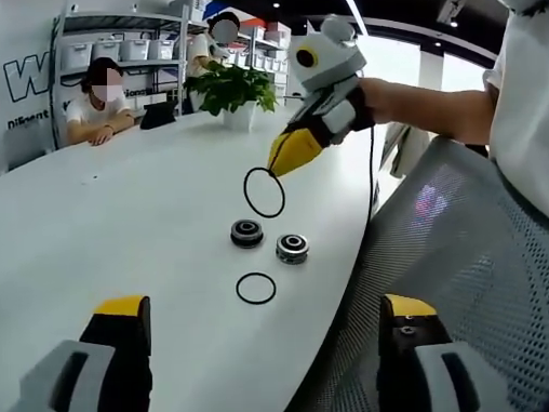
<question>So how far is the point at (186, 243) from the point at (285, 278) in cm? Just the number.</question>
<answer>13.9</answer>
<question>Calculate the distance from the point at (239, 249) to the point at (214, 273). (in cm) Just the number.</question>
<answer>5.2</answer>
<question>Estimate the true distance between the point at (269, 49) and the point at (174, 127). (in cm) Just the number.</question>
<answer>418.0</answer>
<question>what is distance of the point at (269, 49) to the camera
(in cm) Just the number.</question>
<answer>395.0</answer>
